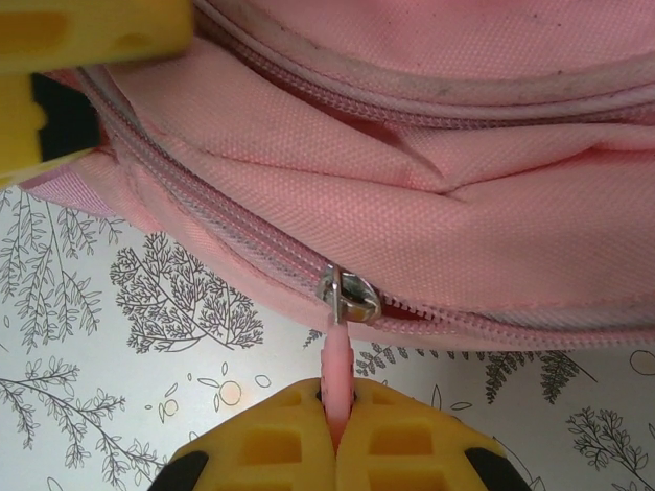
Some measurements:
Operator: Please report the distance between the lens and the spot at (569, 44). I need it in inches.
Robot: 2.9 in
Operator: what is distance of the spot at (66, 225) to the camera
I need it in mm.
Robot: 187 mm
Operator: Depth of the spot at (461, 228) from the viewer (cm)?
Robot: 7.6 cm
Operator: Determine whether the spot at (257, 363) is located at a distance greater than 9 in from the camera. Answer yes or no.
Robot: no
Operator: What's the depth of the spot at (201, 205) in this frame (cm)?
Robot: 8.9 cm
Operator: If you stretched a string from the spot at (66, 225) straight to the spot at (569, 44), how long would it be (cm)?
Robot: 20.2 cm
